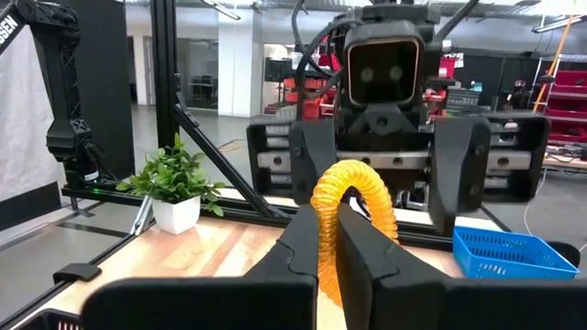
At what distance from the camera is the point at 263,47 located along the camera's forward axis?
15.994 feet

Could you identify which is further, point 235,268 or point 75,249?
point 75,249

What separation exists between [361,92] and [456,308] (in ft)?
0.61

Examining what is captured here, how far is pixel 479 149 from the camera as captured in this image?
0.542ft

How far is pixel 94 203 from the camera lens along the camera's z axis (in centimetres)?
257.5

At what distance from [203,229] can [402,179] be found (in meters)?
0.48

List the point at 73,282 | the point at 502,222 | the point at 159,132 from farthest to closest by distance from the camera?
the point at 502,222 > the point at 159,132 > the point at 73,282

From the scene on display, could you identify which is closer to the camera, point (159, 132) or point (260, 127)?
point (260, 127)

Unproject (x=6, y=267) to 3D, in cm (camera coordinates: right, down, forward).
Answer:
(-165.5, 58.0, 169.1)

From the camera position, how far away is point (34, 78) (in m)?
2.05

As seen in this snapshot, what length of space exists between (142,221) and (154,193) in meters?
0.08

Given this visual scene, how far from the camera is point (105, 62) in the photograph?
2.44m

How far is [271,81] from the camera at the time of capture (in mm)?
4925

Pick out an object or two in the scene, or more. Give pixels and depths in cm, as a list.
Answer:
- coil (323, 206): 10.0 cm

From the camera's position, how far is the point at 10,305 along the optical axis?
1.42m

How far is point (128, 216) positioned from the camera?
2395 millimetres

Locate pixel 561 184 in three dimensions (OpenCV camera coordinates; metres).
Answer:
(3.476, 0.239, 3.815)

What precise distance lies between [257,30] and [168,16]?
4704 millimetres
